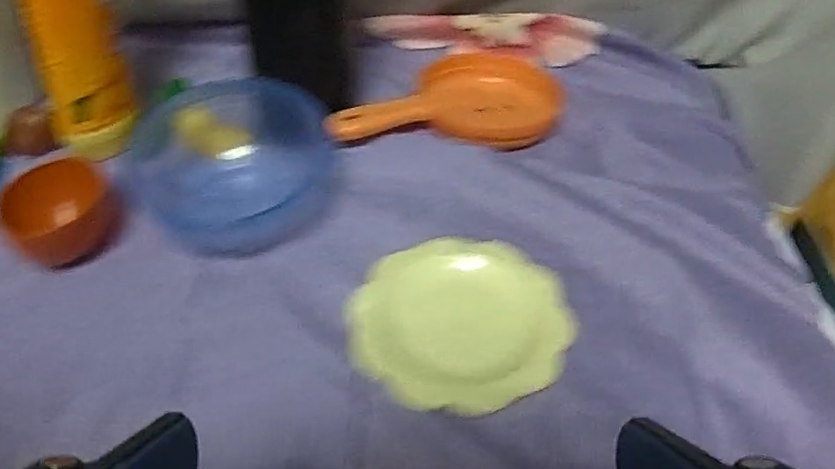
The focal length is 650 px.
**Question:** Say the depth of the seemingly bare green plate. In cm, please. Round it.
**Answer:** 29 centimetres.

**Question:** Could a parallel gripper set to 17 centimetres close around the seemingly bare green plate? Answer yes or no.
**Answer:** Yes.

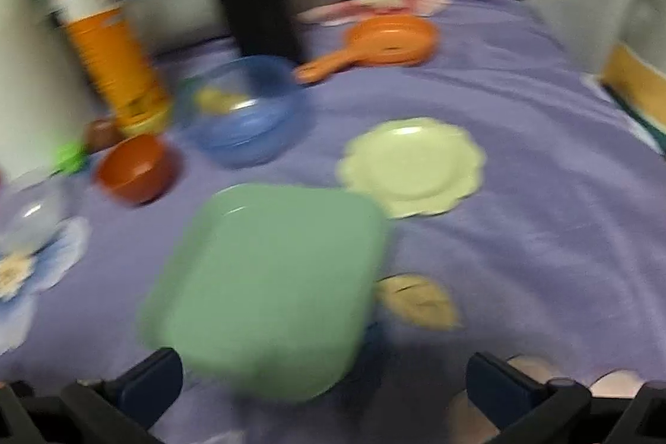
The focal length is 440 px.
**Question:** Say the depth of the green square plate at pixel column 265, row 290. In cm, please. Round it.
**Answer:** 27 centimetres.

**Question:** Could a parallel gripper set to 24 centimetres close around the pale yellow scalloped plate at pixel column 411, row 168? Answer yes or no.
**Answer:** Yes.

